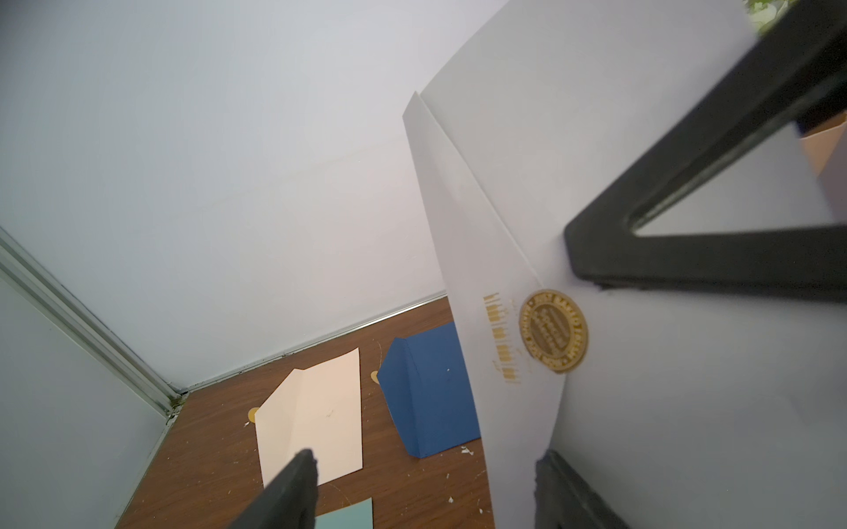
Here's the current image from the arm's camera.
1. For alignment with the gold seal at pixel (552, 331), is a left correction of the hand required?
No
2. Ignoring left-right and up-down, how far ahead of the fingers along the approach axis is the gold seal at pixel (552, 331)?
About 7 millimeters
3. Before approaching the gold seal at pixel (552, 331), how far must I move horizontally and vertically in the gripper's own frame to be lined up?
36 millimeters to the right, then 40 millimeters up
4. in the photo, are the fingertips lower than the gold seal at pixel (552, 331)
Yes
